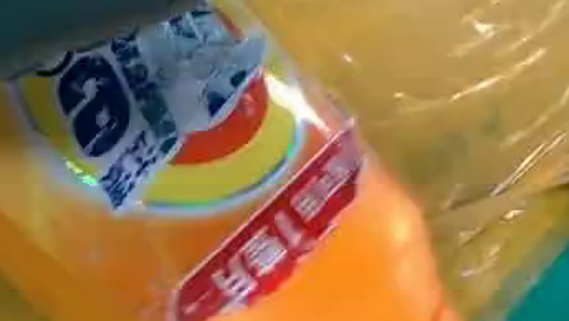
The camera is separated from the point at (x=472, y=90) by 0.29 metres.
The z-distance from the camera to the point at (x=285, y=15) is 0.26 metres.
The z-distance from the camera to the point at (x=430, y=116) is 0.27 metres.
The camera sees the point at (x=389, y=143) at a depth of 0.26 metres.
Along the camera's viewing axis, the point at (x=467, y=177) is 0.27 metres out.
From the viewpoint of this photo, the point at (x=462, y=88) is 0.29 metres away.
